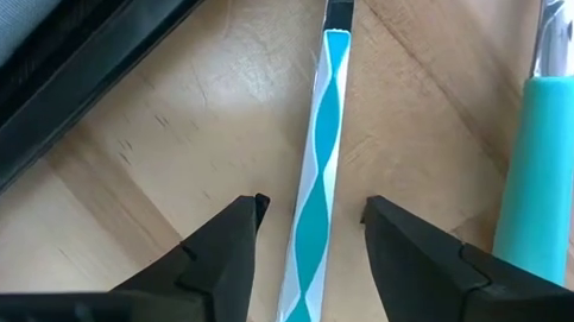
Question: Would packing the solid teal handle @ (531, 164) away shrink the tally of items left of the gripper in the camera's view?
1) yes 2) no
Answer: 2

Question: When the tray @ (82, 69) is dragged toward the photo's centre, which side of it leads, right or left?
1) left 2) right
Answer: 2

